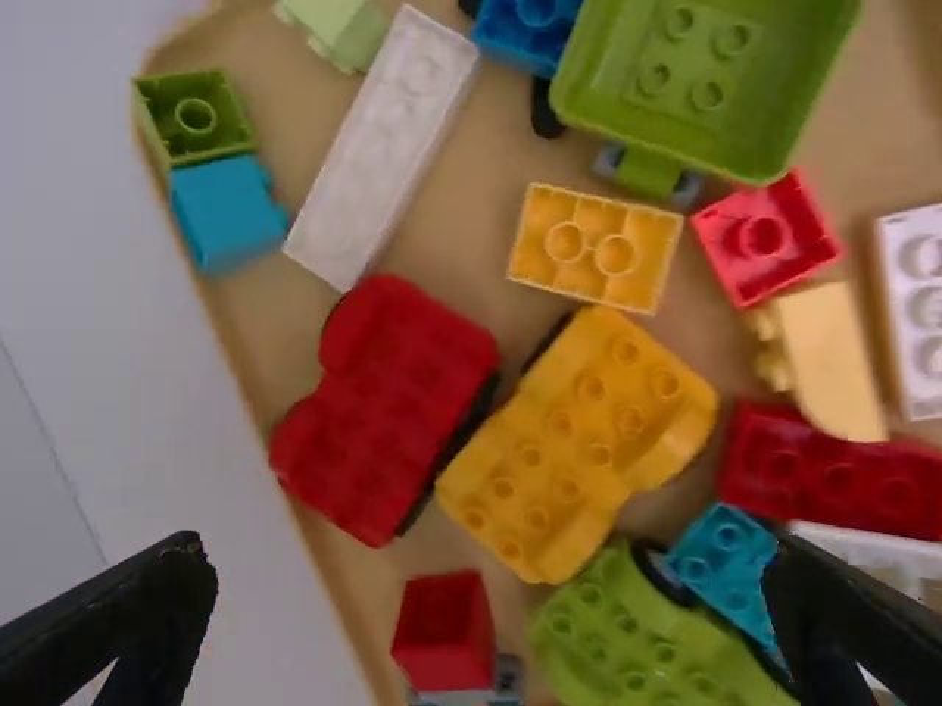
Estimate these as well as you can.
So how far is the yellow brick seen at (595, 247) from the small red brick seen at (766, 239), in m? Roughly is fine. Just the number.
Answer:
0.05
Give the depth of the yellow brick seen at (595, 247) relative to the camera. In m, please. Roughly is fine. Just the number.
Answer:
0.18
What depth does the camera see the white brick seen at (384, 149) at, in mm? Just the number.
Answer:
201
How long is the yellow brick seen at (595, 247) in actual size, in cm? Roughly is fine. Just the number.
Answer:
5
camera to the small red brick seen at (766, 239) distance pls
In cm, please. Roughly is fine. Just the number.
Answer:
17
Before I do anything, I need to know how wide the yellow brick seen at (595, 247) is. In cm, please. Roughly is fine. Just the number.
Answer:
3
